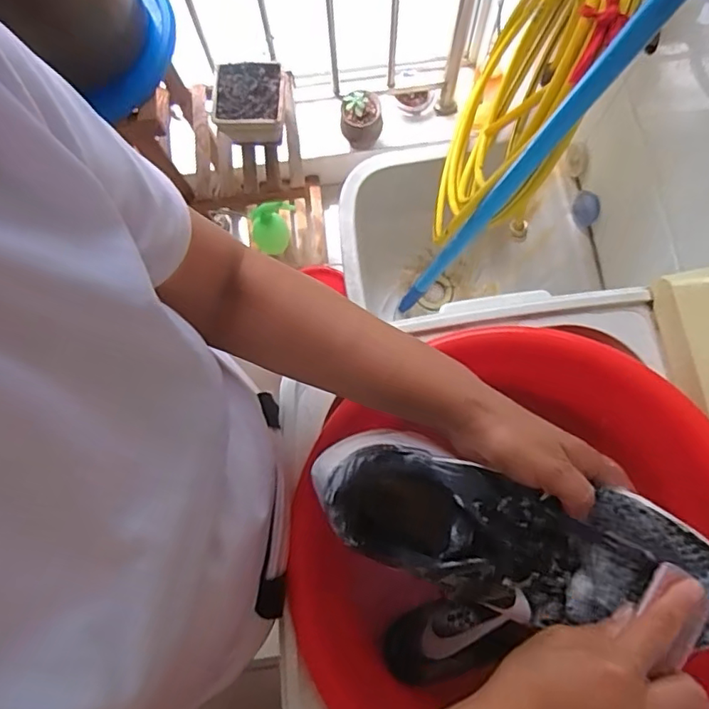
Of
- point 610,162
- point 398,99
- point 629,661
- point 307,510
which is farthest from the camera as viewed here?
point 398,99

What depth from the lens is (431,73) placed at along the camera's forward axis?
1.30 metres

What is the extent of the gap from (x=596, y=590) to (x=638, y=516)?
0.06m

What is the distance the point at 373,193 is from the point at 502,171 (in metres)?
0.39

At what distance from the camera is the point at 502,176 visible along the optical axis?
29.18 inches

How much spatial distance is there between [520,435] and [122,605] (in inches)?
10.10

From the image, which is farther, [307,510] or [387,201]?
[387,201]

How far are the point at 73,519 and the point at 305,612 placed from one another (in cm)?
29.9

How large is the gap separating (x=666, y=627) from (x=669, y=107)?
0.70 meters

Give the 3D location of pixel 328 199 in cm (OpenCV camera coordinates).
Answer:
(-6.8, -40.2, 143.0)

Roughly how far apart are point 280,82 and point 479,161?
1.188ft

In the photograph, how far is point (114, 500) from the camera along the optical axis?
25.0 centimetres

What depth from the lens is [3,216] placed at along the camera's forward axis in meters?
0.21

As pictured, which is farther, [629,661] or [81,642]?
[629,661]

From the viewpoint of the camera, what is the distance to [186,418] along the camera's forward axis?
28.5 centimetres

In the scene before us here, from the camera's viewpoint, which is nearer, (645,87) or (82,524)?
(82,524)

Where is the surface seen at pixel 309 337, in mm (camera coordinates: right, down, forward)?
(-33, -12, 400)

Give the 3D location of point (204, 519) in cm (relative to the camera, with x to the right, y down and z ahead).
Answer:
(-8.2, 9.0, 30.9)

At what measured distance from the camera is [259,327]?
398mm

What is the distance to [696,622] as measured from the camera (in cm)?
36.2

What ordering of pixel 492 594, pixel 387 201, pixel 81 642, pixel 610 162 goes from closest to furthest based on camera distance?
pixel 81 642
pixel 492 594
pixel 610 162
pixel 387 201

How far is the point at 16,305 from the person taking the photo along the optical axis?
20.8cm

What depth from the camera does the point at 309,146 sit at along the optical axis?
4.260 feet
